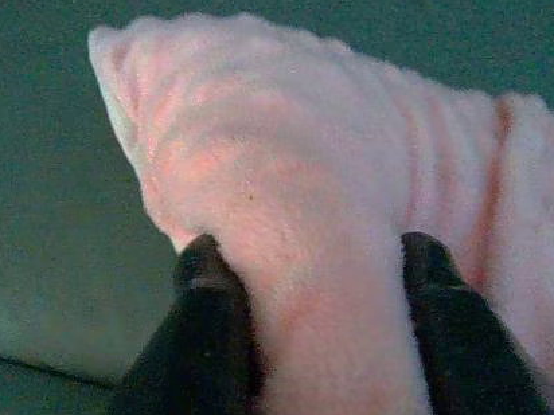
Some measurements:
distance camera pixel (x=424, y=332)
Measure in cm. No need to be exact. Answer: Looks like 7 cm.
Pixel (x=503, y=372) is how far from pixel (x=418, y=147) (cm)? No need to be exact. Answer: Looks like 7 cm.
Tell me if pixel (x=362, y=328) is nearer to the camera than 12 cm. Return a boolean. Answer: True
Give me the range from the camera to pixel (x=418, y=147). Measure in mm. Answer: I'd estimate 127 mm.
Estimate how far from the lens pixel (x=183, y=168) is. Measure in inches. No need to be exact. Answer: Close to 4 in.
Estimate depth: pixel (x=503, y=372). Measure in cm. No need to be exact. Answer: It's roughly 6 cm from the lens.
